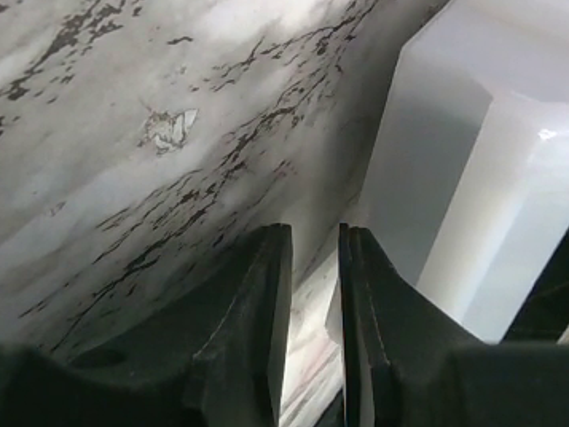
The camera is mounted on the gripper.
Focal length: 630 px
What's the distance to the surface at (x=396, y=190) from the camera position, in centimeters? It's 14 centimeters away.
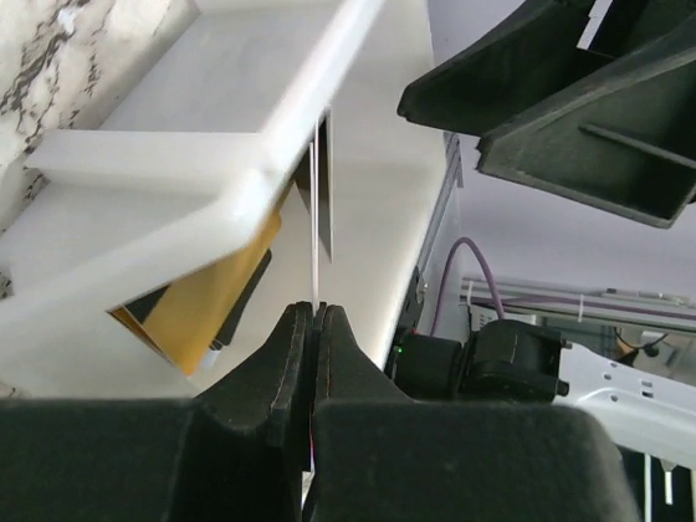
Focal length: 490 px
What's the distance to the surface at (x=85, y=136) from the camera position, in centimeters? It's 13 centimeters away.
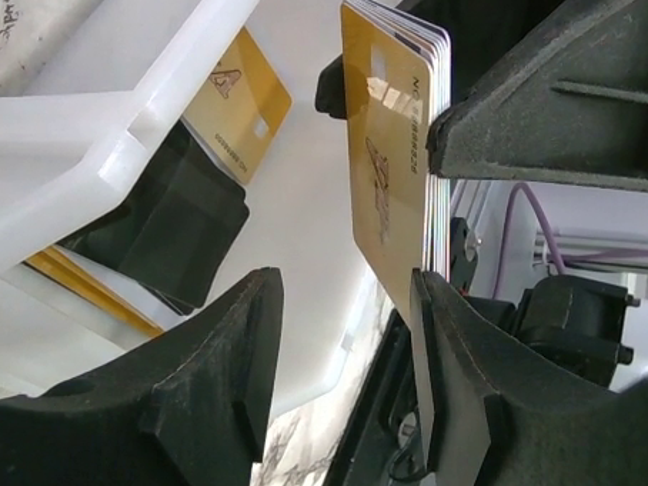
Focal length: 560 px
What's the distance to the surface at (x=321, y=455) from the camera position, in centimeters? It's 35 centimeters away.
